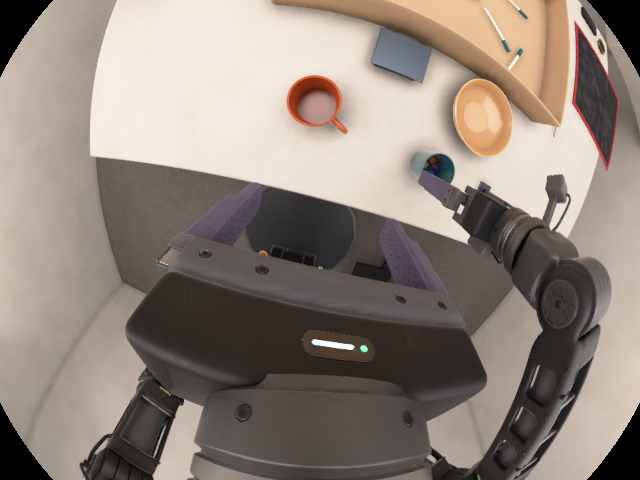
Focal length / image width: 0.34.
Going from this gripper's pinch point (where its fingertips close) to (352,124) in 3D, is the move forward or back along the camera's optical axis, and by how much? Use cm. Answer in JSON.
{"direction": "forward", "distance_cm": 21.4}

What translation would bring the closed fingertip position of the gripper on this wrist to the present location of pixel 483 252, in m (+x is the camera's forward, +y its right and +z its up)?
(0.026, 0.195, -0.039)

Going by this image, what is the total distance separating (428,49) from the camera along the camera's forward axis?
0.888 ft

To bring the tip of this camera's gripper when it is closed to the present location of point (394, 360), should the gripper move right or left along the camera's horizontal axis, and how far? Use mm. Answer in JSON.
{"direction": "right", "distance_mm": 17}

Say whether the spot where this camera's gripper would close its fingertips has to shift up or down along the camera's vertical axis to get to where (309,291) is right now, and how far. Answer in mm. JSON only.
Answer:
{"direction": "down", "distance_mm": 40}

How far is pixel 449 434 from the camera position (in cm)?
123.8

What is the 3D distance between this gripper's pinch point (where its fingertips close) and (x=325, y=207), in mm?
840

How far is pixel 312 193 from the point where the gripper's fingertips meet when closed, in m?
0.305

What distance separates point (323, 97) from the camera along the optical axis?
0.367 m

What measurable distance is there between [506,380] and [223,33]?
2.931 meters

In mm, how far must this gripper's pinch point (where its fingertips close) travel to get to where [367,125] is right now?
316

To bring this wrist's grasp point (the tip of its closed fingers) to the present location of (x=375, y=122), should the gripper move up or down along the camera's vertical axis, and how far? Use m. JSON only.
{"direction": "up", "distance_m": 0.220}

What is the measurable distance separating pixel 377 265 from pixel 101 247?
102.11 inches

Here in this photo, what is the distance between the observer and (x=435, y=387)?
4.3 cm

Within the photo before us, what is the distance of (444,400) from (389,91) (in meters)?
0.483

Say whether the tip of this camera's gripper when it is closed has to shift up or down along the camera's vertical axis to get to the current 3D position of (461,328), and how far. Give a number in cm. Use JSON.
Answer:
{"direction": "down", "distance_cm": 5.7}

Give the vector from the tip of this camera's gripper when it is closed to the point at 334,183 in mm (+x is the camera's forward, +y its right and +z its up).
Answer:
(280, 29, 101)

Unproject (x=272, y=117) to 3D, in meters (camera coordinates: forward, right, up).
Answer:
(0.394, -0.099, 0.255)

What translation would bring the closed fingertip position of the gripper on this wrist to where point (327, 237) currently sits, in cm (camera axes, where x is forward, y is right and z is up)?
(91.0, 3.5, -1.1)

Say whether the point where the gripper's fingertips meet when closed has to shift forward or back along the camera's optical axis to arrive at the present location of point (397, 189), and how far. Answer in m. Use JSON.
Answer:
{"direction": "forward", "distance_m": 0.280}
